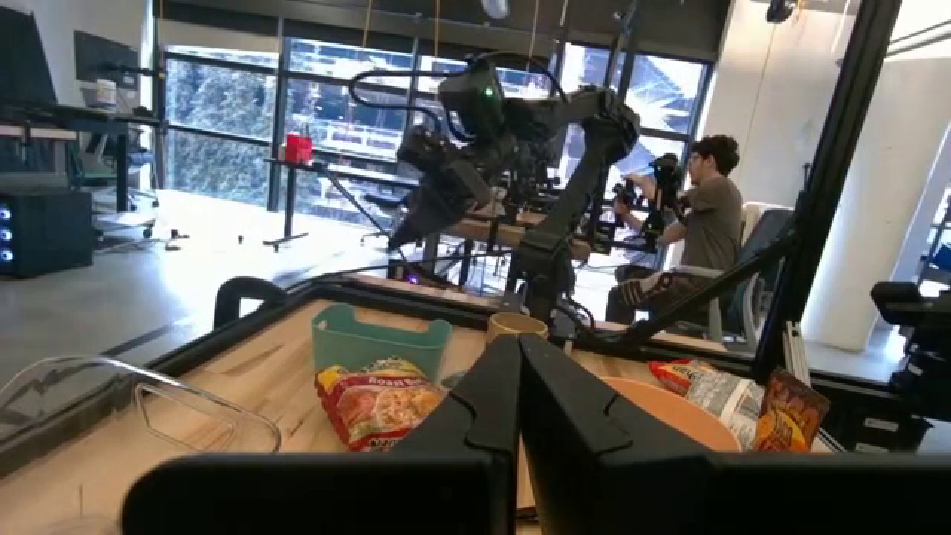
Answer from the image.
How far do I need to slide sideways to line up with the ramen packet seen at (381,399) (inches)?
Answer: About 3.8 in left.
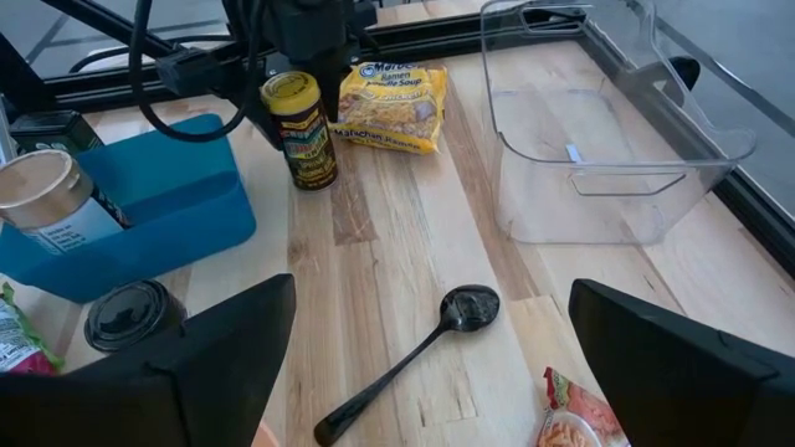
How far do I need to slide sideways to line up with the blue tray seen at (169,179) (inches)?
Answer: About 10.1 in left.
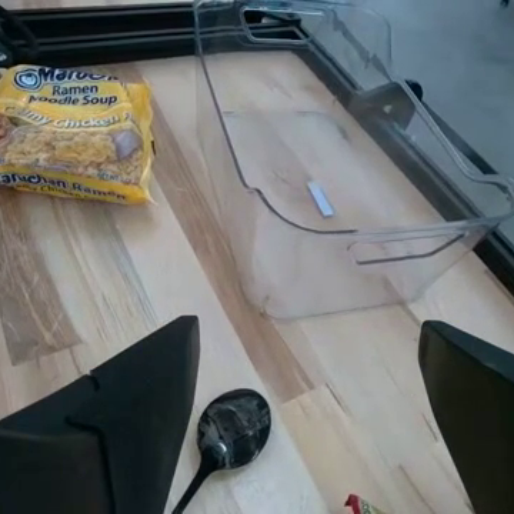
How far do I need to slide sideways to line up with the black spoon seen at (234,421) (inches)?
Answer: About 1.2 in left.
